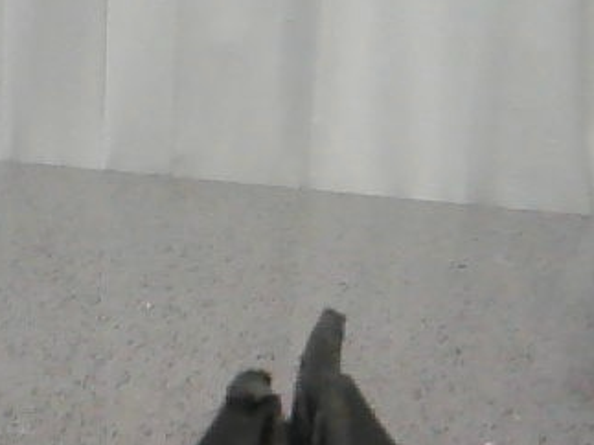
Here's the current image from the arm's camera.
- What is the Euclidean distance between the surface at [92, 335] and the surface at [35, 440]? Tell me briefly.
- I get 108 millimetres.
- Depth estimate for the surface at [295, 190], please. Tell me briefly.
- That's 796 millimetres.
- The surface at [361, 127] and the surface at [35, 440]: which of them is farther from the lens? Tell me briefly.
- My answer is the surface at [361, 127].
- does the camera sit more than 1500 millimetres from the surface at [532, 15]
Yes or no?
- no
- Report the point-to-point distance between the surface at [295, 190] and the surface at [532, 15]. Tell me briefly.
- Estimated: 247 millimetres.
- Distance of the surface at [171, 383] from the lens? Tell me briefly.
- I'd estimate 416 millimetres.
